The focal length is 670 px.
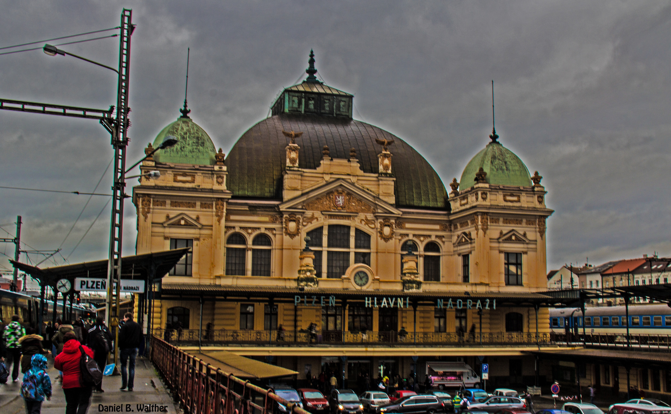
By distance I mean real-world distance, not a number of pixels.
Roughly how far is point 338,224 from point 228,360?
34.4 metres

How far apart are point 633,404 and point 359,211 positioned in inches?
975

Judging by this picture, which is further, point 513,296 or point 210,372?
point 513,296

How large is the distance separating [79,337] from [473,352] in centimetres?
3402

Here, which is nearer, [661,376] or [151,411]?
[151,411]

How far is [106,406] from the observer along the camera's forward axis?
1496cm

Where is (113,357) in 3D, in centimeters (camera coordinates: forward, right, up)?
(2570, -850, -577)

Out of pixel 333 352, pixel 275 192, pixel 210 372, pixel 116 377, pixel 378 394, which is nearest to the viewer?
pixel 210 372

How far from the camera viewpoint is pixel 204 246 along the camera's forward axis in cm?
4744

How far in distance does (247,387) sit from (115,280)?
16.7 metres

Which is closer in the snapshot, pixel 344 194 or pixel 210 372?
pixel 210 372

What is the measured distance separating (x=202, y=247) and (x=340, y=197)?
436 inches

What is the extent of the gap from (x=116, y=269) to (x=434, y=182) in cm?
3658

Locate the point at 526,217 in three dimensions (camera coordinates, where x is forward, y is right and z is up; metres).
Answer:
(53.19, 15.16, -0.84)

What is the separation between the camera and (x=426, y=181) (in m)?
57.0

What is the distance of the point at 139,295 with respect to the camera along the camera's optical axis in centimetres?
3334

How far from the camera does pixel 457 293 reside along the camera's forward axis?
4872 cm

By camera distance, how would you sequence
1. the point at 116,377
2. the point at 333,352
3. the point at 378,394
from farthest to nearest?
the point at 333,352 > the point at 378,394 > the point at 116,377

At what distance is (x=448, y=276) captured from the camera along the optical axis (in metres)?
54.7

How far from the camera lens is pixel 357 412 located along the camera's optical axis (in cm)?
3372

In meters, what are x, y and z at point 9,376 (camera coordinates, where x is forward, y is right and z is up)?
(20.86, -10.12, -5.28)

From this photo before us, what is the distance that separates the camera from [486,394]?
39.2 meters

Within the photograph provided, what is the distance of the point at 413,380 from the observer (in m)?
45.2
